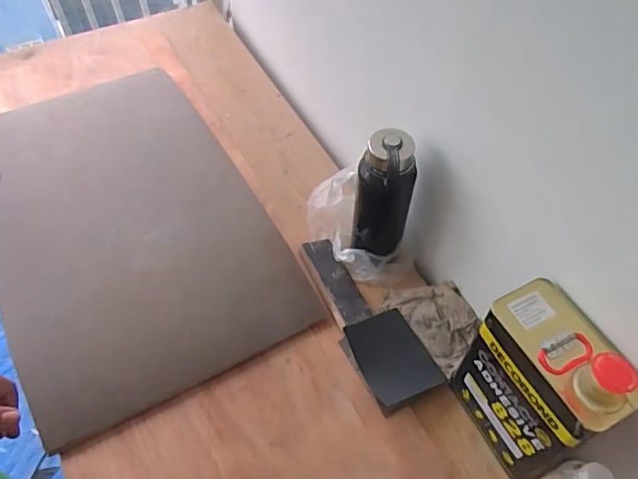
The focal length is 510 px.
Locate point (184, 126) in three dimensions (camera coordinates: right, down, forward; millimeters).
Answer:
(-274, -230, 1047)

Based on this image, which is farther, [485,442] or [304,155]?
[304,155]

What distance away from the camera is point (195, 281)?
827 mm

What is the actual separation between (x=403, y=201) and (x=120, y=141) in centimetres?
57.3

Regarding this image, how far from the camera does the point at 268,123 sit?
1.132 metres

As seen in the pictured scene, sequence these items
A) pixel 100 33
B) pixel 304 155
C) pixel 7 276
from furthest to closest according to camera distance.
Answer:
pixel 100 33 → pixel 304 155 → pixel 7 276

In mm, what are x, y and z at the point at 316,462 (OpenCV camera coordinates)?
(-3, 304, 697)

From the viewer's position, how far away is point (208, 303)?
0.813 meters

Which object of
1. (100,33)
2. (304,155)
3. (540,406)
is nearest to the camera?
(540,406)

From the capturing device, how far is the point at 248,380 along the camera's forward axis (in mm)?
769

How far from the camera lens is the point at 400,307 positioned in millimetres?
840

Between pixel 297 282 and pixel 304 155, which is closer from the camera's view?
pixel 297 282

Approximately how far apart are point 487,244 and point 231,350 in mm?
445

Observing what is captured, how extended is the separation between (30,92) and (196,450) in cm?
97.3

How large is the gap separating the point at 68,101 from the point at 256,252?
1.884 feet

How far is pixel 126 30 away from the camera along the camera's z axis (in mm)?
1322

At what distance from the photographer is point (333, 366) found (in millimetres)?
779

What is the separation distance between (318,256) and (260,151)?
31.9 centimetres

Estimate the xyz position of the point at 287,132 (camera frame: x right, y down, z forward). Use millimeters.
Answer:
(-68, -233, 1116)

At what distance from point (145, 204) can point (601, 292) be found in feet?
2.528

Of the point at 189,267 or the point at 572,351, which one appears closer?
the point at 572,351

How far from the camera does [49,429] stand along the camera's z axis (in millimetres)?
704

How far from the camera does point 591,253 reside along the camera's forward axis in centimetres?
77.4
